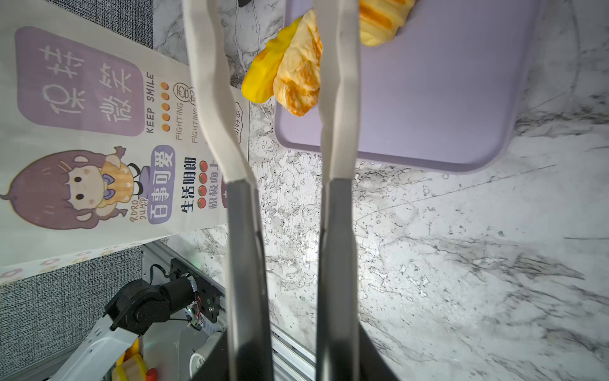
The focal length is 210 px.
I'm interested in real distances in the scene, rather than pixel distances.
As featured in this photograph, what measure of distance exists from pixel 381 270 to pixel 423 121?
16.8 cm

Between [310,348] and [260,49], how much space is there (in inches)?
18.04

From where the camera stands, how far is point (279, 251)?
35.5 cm

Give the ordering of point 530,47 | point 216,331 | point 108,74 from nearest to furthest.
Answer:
point 530,47 → point 108,74 → point 216,331

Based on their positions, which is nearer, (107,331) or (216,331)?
(107,331)

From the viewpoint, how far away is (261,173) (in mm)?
371

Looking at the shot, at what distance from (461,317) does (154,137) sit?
380 mm

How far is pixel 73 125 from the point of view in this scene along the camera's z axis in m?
0.190

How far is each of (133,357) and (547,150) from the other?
1130 millimetres

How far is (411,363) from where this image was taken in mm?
247

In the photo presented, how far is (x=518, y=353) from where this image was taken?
19.5cm

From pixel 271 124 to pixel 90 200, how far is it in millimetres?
241

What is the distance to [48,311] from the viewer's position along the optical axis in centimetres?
54.5

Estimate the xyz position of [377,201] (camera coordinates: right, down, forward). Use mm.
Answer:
(101, 20, 260)

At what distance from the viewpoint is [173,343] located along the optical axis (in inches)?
23.14

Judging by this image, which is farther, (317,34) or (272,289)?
(272,289)

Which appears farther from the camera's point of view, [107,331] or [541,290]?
[107,331]

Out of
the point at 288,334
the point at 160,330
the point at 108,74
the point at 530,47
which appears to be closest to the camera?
the point at 530,47

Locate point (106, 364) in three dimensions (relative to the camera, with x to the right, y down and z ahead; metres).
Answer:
(-0.327, 0.294, 0.368)

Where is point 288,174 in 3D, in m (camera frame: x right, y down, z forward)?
(-0.012, -0.014, 0.338)

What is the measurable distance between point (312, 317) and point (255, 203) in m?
0.317

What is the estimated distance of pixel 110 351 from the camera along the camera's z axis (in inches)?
14.48

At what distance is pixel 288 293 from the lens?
1.143 feet
